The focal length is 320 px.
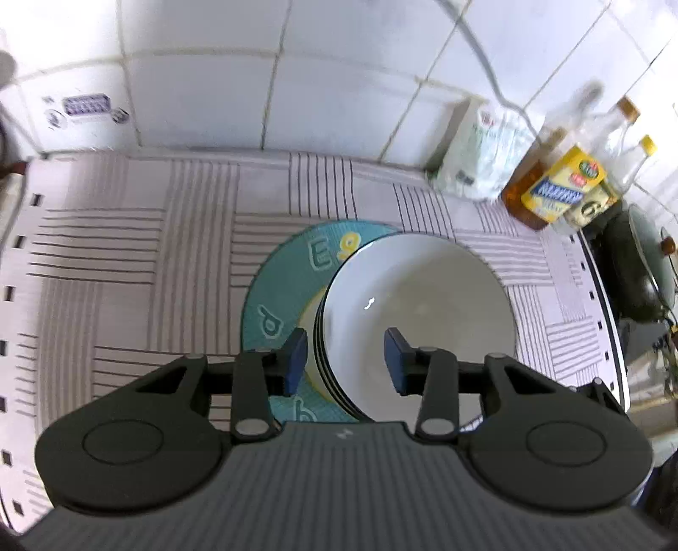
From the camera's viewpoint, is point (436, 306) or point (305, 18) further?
point (305, 18)

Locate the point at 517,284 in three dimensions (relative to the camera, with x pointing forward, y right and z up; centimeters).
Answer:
(36.8, 23.1, -2.1)

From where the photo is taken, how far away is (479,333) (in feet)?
0.578

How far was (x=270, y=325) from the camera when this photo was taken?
0.750 feet

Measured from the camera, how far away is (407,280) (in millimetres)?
190

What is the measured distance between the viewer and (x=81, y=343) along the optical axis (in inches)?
8.34

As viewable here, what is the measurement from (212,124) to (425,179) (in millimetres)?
283

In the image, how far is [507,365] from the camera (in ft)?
0.274

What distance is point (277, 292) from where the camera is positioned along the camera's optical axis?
240 millimetres

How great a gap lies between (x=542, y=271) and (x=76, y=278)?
585 mm

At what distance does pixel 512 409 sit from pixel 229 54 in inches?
13.18

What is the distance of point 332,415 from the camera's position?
0.695 ft

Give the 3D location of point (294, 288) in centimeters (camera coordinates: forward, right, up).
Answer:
(24.9, -3.7, -1.5)

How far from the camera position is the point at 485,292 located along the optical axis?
18.0 cm

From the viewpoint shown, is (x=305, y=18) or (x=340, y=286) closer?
(x=340, y=286)

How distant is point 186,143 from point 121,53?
0.147 metres

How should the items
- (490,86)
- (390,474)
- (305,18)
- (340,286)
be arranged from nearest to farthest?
(390,474) < (340,286) < (305,18) < (490,86)

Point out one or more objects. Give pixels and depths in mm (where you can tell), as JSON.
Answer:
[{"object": "top bowl", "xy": [424, 305], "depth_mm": 190}, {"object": "teal plate", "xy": [284, 288], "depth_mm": 244}, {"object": "pot", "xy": [636, 271]}, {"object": "striped cloth", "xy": [127, 263], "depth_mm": 257}]
